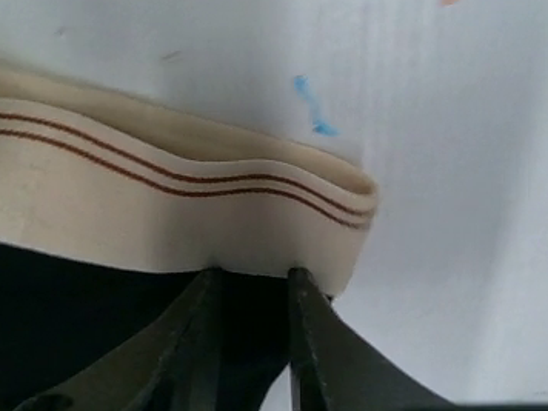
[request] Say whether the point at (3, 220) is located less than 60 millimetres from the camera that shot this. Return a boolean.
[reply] False
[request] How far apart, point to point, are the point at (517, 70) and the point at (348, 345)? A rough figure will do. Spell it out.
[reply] Seventy-three millimetres.
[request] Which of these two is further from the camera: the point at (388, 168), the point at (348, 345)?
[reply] The point at (388, 168).
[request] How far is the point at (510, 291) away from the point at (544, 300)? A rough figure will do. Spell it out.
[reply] Eleven millimetres.
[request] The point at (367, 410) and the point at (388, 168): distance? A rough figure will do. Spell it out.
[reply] Seventy-eight millimetres.
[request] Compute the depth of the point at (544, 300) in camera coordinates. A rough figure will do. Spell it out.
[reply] One hundred sixty millimetres.
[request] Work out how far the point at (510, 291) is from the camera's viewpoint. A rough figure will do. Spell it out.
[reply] One hundred fifty-eight millimetres.
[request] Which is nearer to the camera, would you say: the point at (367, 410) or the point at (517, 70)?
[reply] The point at (367, 410).
